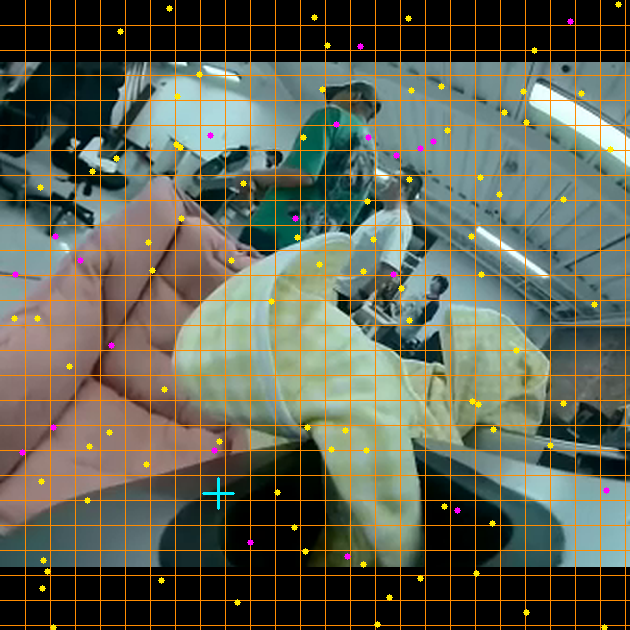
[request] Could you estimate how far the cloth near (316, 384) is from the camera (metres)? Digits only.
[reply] 0.1
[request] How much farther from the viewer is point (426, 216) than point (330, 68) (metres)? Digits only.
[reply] 1.5
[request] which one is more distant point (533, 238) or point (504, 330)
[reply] point (533, 238)
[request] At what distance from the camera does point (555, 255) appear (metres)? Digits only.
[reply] 3.0
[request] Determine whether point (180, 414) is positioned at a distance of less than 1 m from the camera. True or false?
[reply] True
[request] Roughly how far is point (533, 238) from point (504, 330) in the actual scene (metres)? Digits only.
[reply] 4.3
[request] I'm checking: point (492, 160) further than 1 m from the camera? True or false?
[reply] True
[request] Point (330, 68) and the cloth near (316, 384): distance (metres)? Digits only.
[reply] 4.0
